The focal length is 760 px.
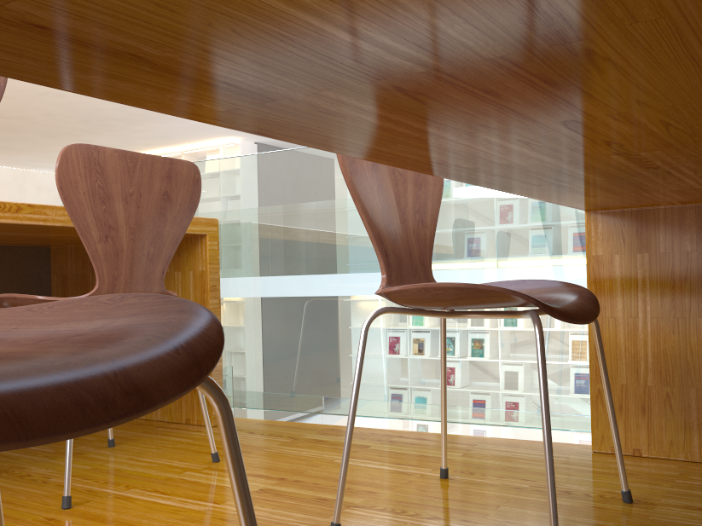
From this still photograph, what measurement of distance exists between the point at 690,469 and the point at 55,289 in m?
2.00

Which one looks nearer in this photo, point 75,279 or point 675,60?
point 675,60

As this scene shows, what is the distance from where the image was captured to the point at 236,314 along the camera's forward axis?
2289 mm

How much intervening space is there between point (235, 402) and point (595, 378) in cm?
107

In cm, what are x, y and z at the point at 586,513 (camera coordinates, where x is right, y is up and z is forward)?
(40, -43, 130)

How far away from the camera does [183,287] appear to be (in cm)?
223

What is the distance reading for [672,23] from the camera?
46 centimetres

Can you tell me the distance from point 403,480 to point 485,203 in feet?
2.46

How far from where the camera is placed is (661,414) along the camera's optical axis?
5.48ft

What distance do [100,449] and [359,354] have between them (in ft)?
3.24

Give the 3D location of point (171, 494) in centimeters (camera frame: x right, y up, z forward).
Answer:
(-35, -46, 147)

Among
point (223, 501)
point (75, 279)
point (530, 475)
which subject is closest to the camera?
point (223, 501)

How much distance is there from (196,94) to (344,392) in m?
1.61

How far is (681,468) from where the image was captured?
159 cm

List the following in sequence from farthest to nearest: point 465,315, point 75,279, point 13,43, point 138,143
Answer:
point 138,143
point 75,279
point 465,315
point 13,43

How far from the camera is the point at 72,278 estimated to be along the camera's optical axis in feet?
8.20

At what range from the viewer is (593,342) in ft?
5.74

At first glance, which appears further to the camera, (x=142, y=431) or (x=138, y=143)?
(x=138, y=143)

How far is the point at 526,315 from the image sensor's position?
1140 mm

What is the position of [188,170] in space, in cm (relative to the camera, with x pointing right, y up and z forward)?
(-37, 21, 170)

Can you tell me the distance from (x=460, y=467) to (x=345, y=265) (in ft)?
2.28

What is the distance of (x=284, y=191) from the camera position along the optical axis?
7.26 ft

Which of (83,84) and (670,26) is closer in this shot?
(670,26)
